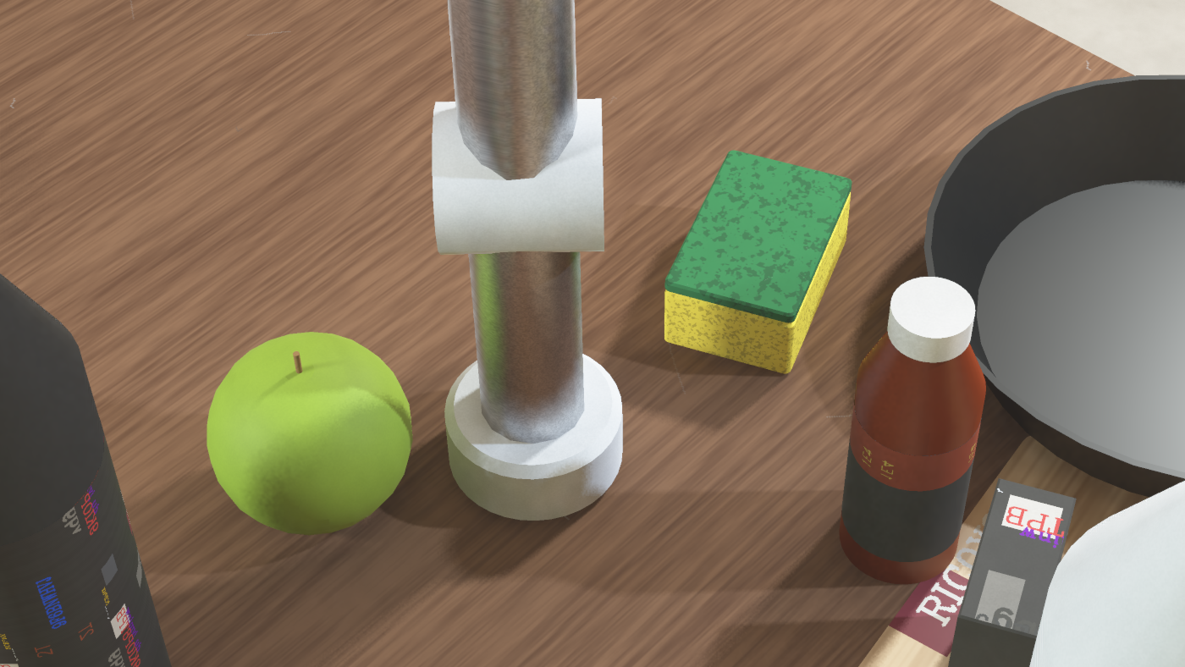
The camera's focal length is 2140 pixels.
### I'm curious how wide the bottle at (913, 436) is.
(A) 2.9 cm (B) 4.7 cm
(B) 4.7 cm

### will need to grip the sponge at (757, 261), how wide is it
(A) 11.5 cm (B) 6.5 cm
(B) 6.5 cm

